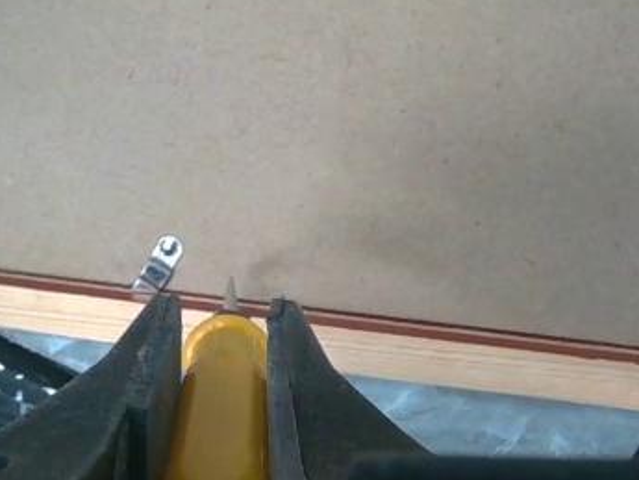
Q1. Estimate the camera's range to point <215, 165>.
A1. About 23.3 centimeters

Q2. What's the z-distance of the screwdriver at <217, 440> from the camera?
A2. About 10.0 centimeters

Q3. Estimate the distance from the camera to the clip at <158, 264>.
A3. About 24.2 centimeters

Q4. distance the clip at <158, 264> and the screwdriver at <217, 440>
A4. About 14.8 centimeters

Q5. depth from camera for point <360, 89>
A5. About 22.5 centimeters

